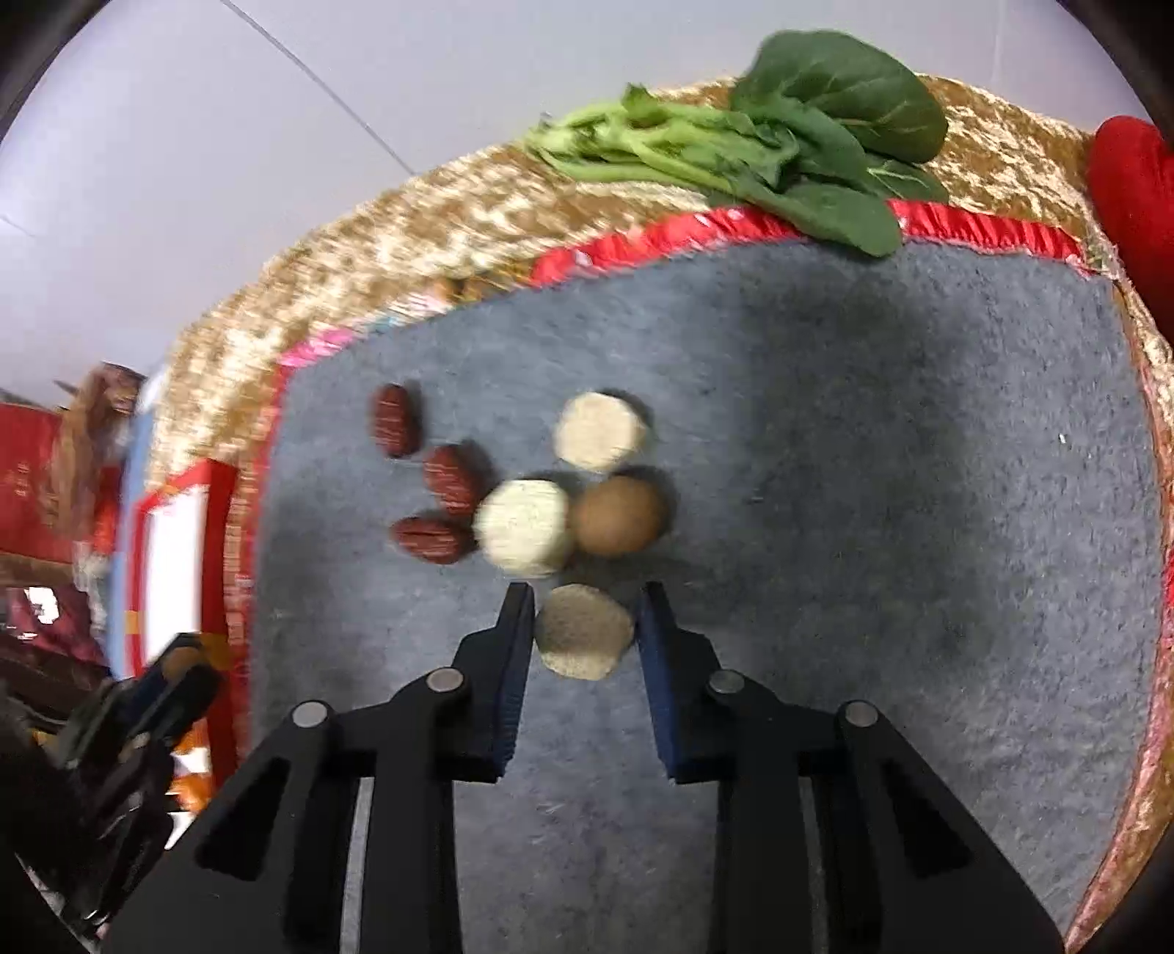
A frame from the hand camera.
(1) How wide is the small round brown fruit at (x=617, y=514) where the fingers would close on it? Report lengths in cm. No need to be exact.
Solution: The real width of the small round brown fruit at (x=617, y=514) is roughly 3 centimeters.
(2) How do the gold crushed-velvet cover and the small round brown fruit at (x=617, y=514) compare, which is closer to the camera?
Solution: Comparing the gold crushed-velvet cover with the small round brown fruit at (x=617, y=514), the nearer to the camera is the small round brown fruit.
